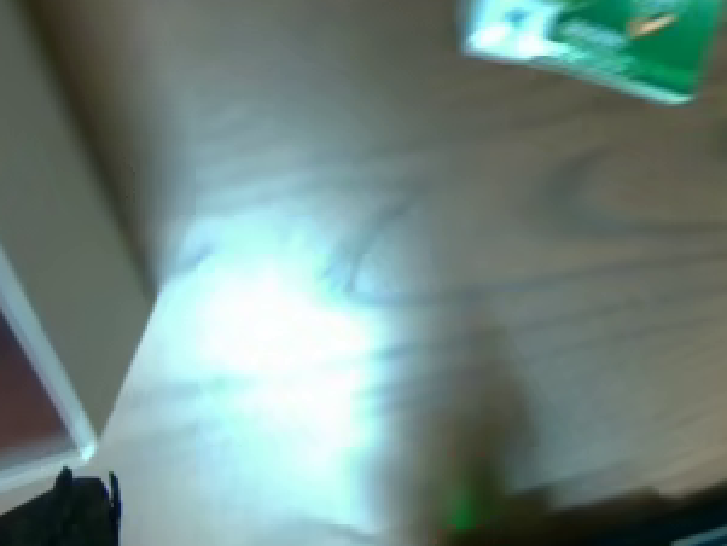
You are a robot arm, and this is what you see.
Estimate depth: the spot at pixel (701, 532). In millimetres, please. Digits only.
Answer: 373
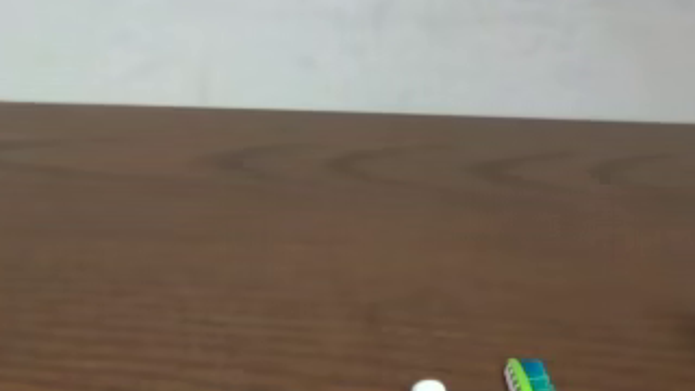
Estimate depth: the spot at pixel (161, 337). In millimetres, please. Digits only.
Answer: 354
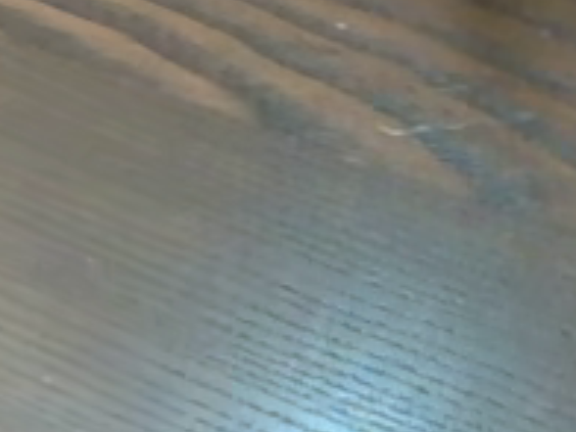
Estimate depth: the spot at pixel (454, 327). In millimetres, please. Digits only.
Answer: 243
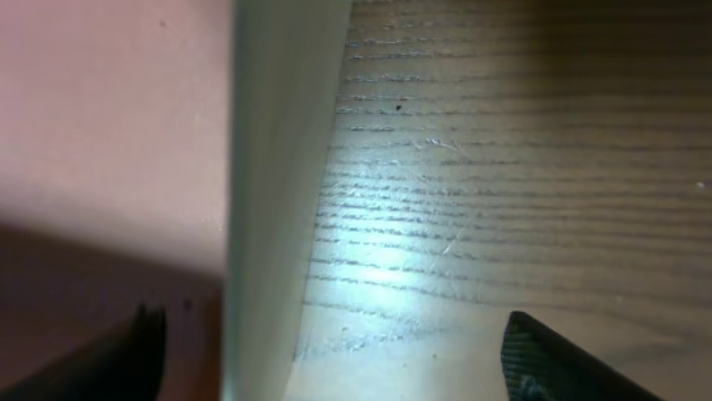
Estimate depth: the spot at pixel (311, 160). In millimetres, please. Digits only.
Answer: 135
